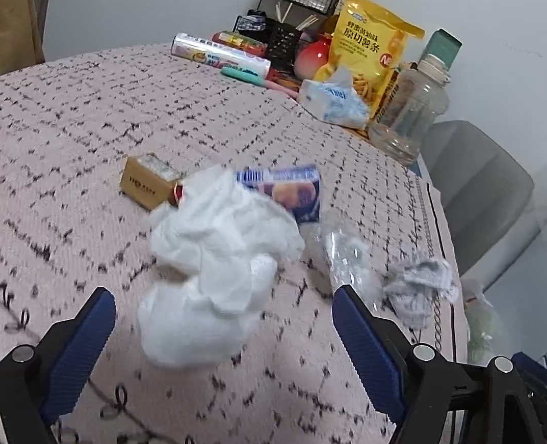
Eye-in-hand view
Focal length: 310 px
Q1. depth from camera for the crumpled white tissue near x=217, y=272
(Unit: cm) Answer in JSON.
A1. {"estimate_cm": 13.8}

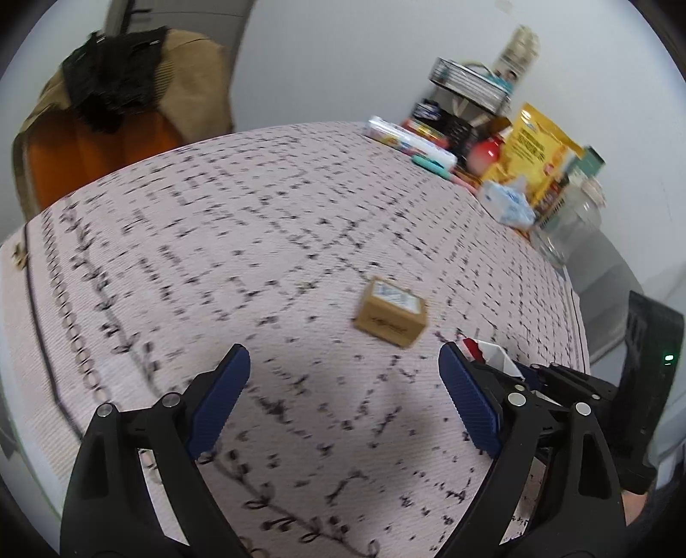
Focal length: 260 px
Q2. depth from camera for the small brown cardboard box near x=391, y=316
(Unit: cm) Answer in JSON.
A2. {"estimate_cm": 17.1}

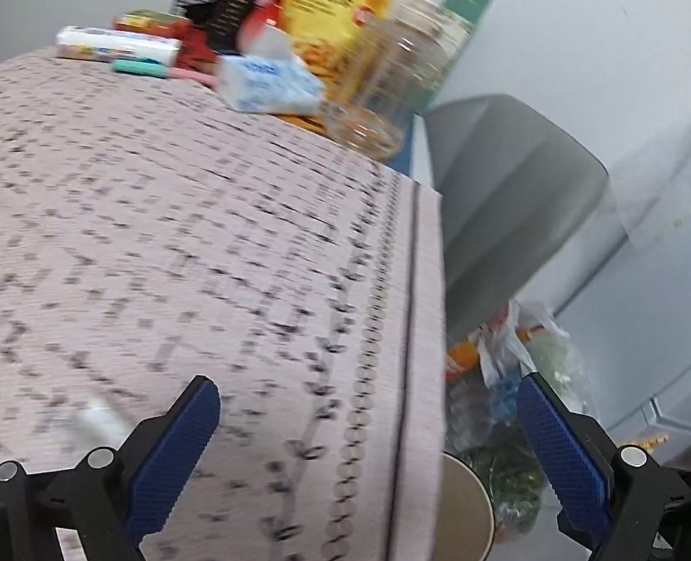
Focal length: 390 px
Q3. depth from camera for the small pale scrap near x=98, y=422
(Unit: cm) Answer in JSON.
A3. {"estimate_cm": 15.4}

